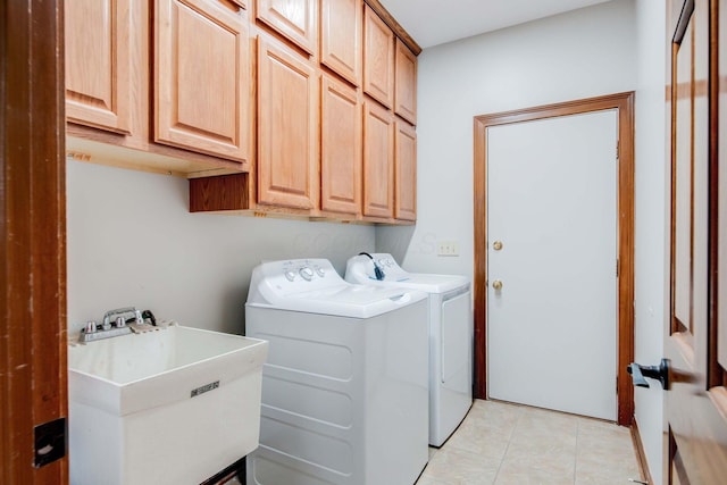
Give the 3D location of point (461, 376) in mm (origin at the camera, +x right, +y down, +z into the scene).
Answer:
(621, 848, 2451)

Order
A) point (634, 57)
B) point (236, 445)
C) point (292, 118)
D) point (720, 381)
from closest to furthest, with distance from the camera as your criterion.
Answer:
point (720, 381) < point (236, 445) < point (292, 118) < point (634, 57)

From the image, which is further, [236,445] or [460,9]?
[460,9]

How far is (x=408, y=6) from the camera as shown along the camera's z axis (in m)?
2.42

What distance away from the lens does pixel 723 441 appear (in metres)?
0.44

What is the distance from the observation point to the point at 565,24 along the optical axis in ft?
8.21

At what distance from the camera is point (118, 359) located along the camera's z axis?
1258 mm

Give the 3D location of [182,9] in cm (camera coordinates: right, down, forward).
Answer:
(-59, -76, 126)

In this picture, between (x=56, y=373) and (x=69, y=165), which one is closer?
(x=56, y=373)

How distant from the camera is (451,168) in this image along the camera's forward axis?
113 inches

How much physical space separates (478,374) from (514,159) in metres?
1.52

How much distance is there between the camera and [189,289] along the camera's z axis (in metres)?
1.69

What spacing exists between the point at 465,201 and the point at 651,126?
1256 mm

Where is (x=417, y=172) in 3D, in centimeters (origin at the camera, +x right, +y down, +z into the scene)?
(42, -55, 302)

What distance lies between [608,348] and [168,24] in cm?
278

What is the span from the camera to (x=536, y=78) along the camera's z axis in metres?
2.59

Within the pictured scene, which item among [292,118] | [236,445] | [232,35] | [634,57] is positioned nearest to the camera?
[236,445]

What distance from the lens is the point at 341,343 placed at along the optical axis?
1.52 m

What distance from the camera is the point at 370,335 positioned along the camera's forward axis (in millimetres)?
1513

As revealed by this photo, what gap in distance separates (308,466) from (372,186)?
4.97ft

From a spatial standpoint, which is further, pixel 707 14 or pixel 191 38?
pixel 191 38

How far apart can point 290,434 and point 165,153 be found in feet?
3.97

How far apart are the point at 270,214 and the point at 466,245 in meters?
1.48
